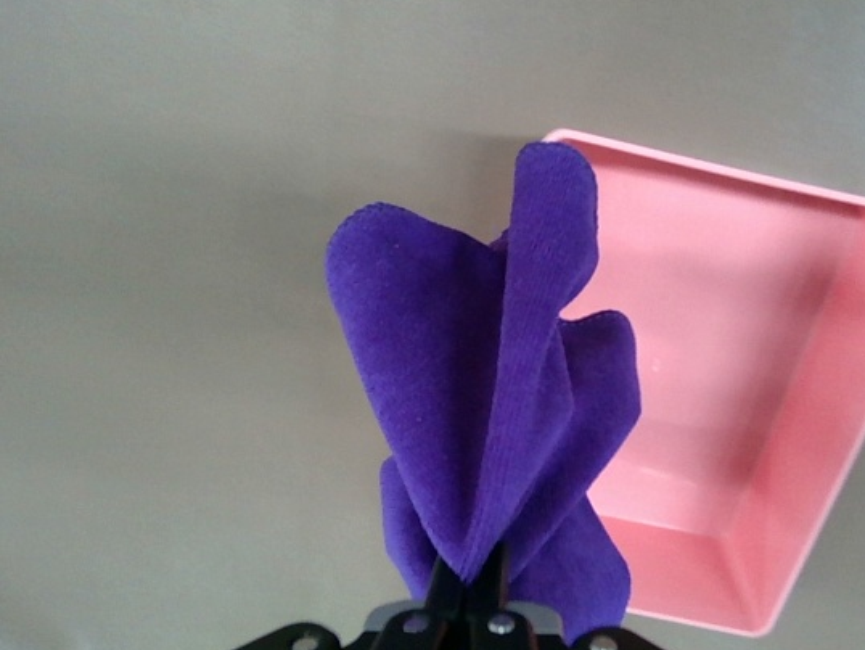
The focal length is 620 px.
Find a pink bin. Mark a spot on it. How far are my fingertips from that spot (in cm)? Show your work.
Where the fingertips would meet: at (477, 578), depth ≈ 16.4 cm
Pink bin: at (777, 296), depth ≈ 45.8 cm
Forward = object depth - fingertip depth = 45.8 - 16.4 = 29.4 cm
Right of the fingertips ≈ 20.2 cm
Down from the fingertips ≈ -10.0 cm
Distance = sqrt(forward^2 + right^2 + down^2) = sqrt(29.4^2 + 20.2^2 + (-10.0)^2) = 37.0 cm
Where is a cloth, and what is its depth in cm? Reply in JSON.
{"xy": [505, 401], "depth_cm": 15.7}
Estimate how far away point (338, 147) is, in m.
0.437
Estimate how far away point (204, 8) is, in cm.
40.7
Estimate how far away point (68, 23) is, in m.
0.416
